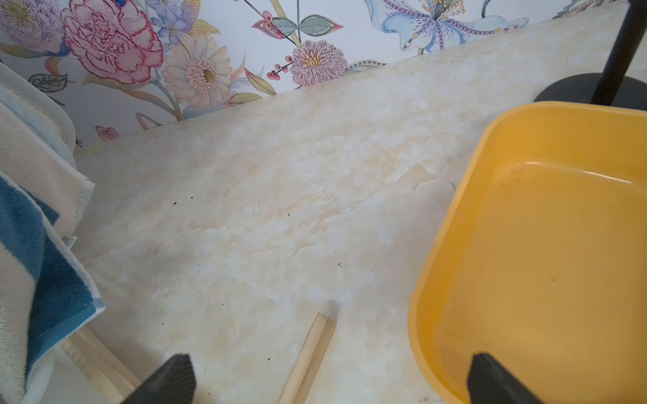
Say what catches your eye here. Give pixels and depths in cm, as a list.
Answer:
- tabletop (281, 224): 37.1 cm
- yellow bin (428, 300): 22.5 cm

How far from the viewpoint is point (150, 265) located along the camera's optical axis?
0.41 metres

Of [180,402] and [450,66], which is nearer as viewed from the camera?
[180,402]

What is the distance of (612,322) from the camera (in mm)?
217

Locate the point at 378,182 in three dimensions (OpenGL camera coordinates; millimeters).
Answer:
(65, 22, -357)

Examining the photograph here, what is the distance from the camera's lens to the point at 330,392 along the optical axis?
258mm

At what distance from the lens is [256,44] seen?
0.45 m

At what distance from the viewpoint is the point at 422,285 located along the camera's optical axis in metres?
0.21

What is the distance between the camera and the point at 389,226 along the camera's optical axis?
0.32 metres

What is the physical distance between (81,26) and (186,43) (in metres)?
0.15

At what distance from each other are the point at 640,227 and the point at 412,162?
20.1 centimetres

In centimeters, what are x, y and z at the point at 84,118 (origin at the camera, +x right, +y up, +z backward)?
(-44.6, 14.6, -58.0)

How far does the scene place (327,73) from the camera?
48.5cm

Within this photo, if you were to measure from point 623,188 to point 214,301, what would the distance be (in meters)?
0.41

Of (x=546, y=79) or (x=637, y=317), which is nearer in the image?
(x=637, y=317)

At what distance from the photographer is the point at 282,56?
46.7 cm

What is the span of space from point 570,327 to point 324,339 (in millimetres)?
191
